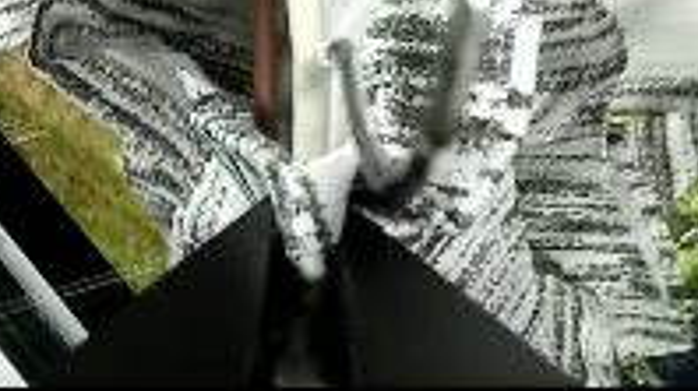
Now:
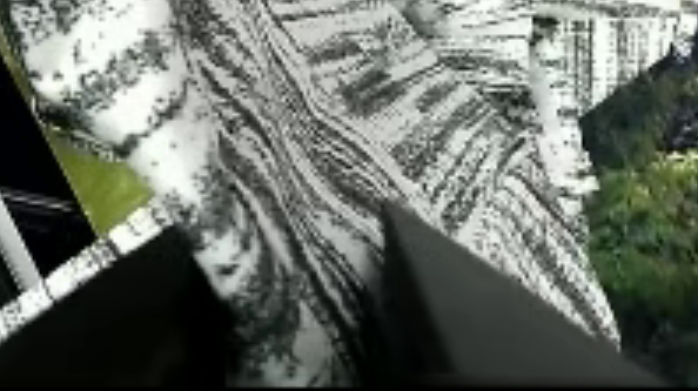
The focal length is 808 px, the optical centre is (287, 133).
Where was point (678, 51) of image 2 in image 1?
out of view
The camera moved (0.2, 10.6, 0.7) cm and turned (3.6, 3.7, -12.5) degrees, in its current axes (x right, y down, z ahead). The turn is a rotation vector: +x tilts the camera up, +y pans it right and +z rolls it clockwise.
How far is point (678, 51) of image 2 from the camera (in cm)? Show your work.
Match in image 1: out of view, so can't triangulate
Estimated depth ≈ 39.2 cm
